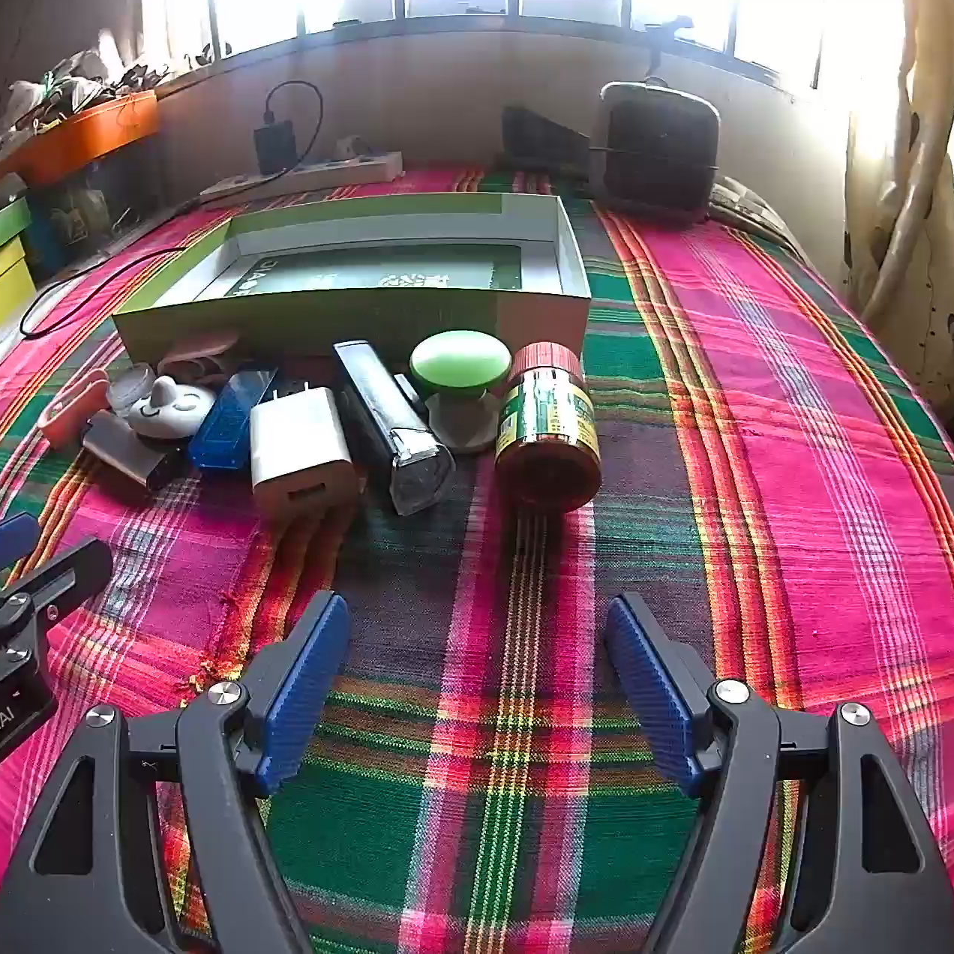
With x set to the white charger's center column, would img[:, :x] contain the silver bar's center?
yes

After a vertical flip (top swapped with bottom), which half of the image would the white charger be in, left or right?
left

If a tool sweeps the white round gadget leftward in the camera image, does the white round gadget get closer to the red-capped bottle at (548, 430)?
no

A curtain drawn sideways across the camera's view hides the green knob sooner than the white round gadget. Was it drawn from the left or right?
right

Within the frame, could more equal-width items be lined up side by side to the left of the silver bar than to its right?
no

